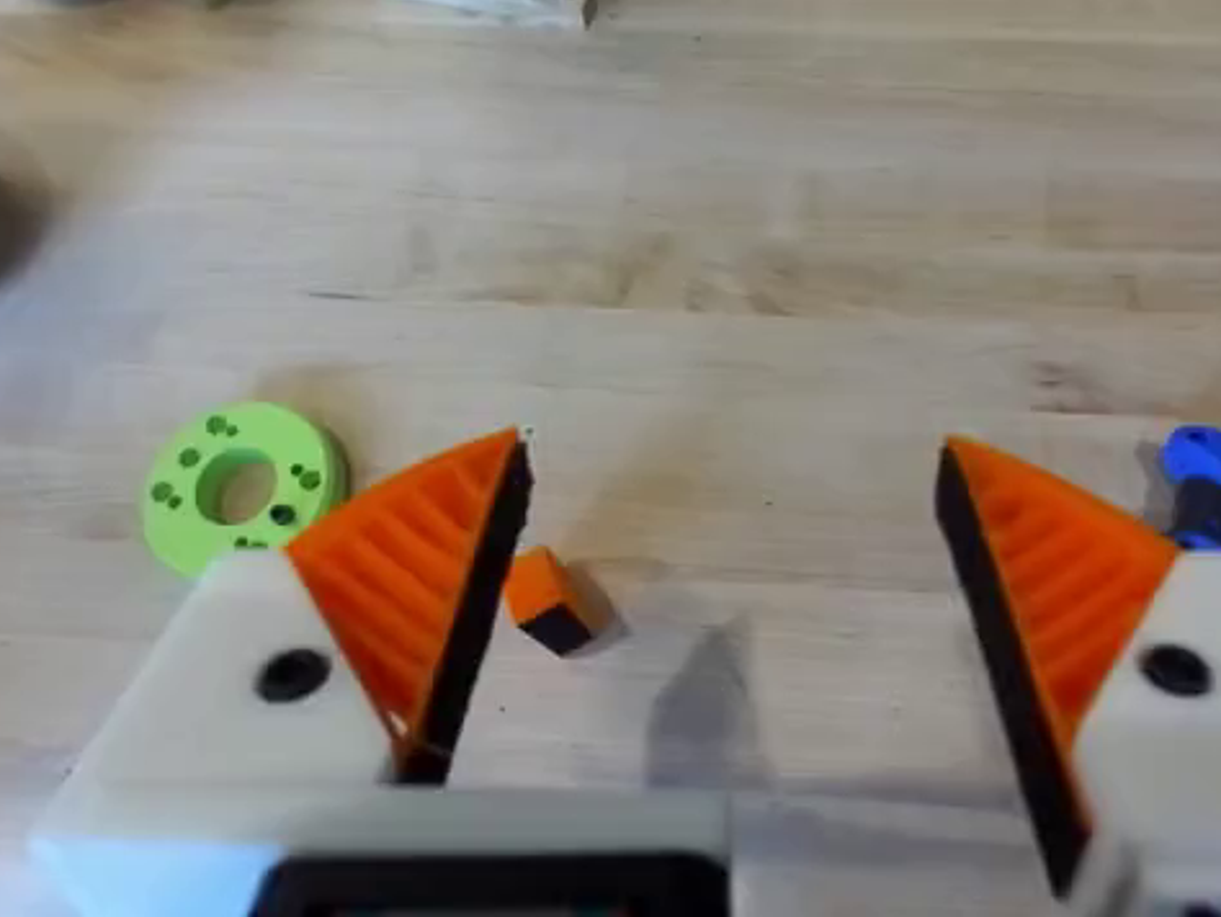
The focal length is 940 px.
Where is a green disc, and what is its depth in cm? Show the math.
Location: (246, 436)
Edge pixels: (143, 515), (335, 447)
Size in pixels = √((335 − 143)² + (515 − 447)²) = 204 px
Actual size ≈ 9.0 cm
Depth = focal length × actual size / size in pixels = 940 × 9.0 / 204 = 41.5 cm
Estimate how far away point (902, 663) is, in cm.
41.2
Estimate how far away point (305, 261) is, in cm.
49.8
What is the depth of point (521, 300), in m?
0.484
